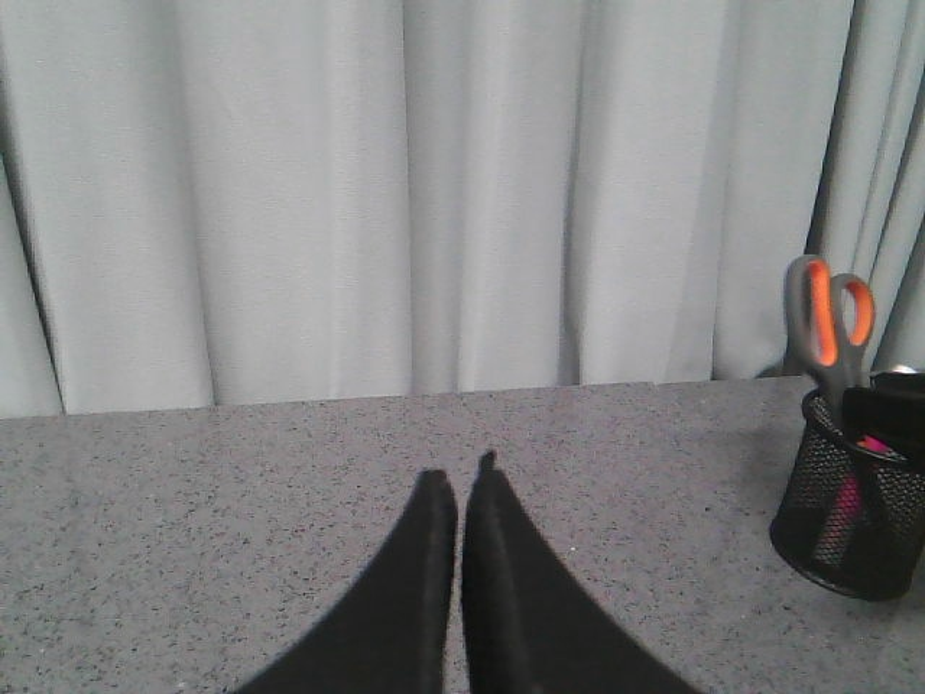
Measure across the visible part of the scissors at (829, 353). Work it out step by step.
True span ~ 7.9 cm
Endpoints: (829, 273), (829, 411)
Span in the image = 411 - 273 = 138 px
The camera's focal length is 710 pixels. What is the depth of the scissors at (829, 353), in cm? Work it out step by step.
Depth = focal length * true span / span in the image = 710 * 7.9 / 138 = 40.6 cm
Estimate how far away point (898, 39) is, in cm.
58.4
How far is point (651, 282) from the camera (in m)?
0.604
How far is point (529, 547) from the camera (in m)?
0.086
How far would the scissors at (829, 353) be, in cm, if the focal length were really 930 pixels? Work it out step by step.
Depth = focal length * true span / span in the image = 930 * 7.9 / 138 = 53.2 cm
